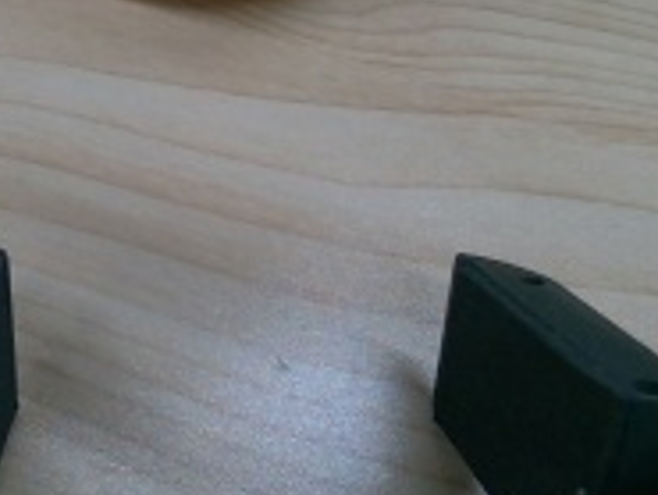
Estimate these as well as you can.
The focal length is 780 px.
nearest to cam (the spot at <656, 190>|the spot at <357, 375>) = The spot at <357, 375>
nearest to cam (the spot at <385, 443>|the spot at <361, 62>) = The spot at <385, 443>
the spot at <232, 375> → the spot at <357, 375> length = 1.7cm
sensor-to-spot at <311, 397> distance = 10.7cm
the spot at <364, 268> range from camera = 12.0cm
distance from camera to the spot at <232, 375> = 10.7cm
